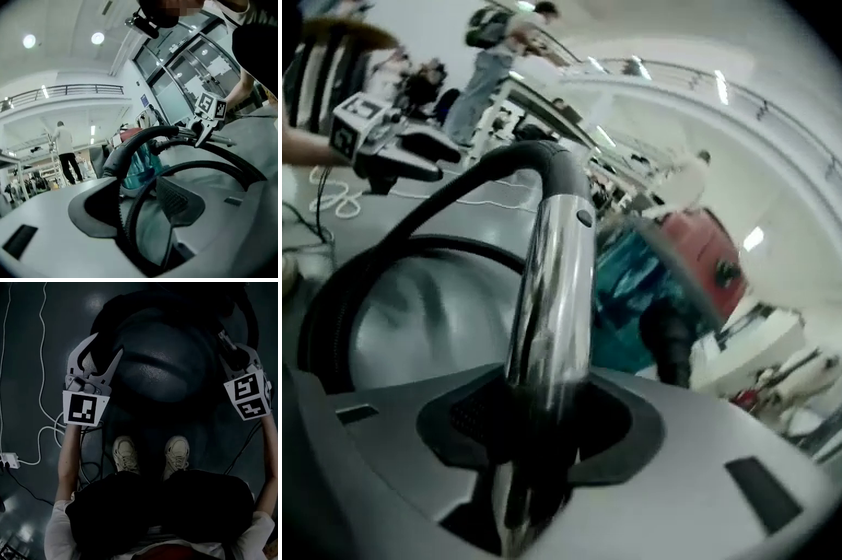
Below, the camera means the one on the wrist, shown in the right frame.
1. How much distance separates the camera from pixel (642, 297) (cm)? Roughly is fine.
28 cm.
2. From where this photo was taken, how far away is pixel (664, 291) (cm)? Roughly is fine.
26 cm.
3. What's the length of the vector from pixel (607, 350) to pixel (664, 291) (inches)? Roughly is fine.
6 in.
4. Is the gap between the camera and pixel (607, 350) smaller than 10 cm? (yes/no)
No.
